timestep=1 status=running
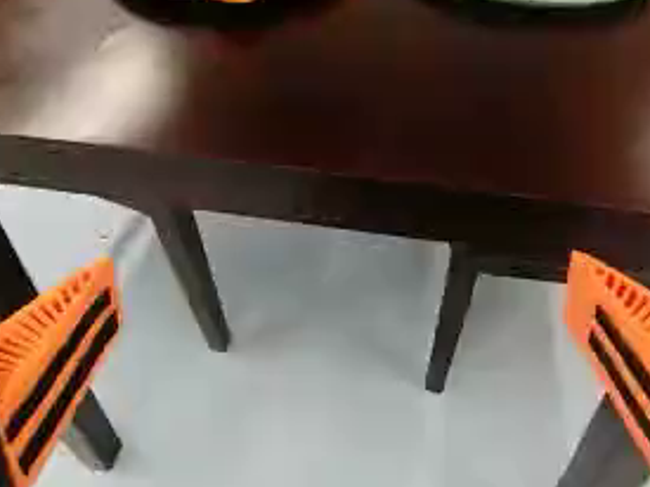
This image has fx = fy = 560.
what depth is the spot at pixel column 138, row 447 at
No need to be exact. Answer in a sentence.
From where the picture was taken, the spot at pixel column 138, row 447 is about 94 cm away.
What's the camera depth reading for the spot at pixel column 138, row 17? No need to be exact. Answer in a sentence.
The estimated depth of the spot at pixel column 138, row 17 from the camera is 46 cm.
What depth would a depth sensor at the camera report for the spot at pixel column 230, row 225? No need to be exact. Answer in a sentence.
From the lens, the spot at pixel column 230, row 225 is about 121 cm away.
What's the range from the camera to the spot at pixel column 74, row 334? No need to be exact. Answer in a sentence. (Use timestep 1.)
In camera coordinates, the spot at pixel column 74, row 334 has a depth of 16 cm.
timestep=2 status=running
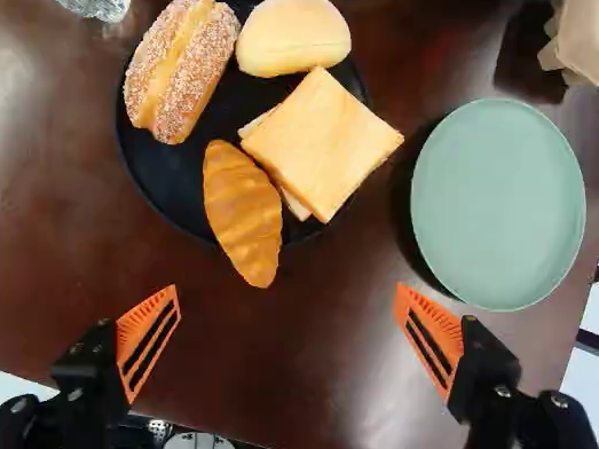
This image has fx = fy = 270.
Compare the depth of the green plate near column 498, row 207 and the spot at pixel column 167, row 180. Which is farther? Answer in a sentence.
For the green plate near column 498, row 207 versus the spot at pixel column 167, row 180, the deeper object is the green plate near column 498, row 207.
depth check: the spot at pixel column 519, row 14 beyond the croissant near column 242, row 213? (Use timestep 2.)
yes
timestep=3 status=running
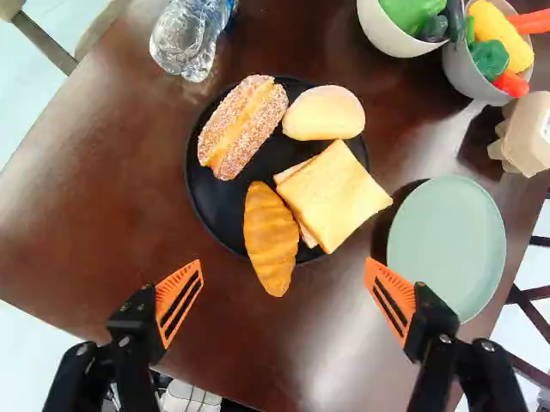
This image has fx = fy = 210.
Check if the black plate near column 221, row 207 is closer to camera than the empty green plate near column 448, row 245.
yes
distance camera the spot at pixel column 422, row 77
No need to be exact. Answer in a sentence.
Relative to the camera, the spot at pixel column 422, row 77 sits at a depth of 34 cm.
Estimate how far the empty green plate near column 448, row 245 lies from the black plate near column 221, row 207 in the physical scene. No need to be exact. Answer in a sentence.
As the crow flies, the black plate near column 221, row 207 to the empty green plate near column 448, row 245 is 38 cm.
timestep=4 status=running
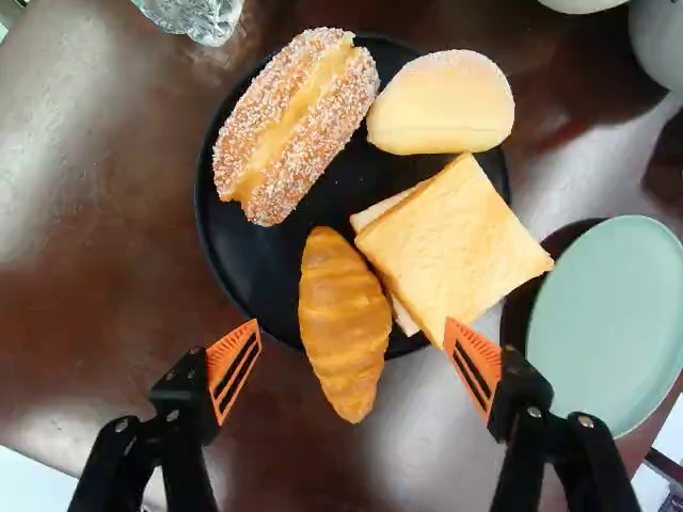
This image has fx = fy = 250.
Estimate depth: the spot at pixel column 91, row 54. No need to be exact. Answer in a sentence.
In this image, the depth of the spot at pixel column 91, row 54 is roughly 17 cm.
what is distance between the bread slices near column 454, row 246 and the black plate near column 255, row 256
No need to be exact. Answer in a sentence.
In the real scene, the bread slices near column 454, row 246 and the black plate near column 255, row 256 are separated by 15 cm, point to point.
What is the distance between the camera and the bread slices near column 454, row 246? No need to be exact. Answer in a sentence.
The bread slices near column 454, row 246 appears at a camera distance of 19 cm.
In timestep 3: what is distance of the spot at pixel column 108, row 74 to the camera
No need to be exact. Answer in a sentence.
The spot at pixel column 108, row 74 is at a depth of 24 cm.
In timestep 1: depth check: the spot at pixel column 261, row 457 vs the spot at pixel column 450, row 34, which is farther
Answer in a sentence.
Ranking the spot at pixel column 261, row 457 and the spot at pixel column 450, row 34 by depth, the farther comes out as the spot at pixel column 261, row 457.
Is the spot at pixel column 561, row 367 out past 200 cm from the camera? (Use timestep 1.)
no
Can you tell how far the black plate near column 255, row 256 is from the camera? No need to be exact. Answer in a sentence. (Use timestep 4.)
The black plate near column 255, row 256 has a depth from the camera of 19 cm.
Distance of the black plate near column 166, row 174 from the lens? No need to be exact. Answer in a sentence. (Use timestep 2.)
The black plate near column 166, row 174 appears at a camera distance of 26 cm.
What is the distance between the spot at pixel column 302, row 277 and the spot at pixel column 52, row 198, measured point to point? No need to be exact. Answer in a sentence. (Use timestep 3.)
Measured point to point, the spot at pixel column 302, row 277 and the spot at pixel column 52, row 198 are 32 cm apart.
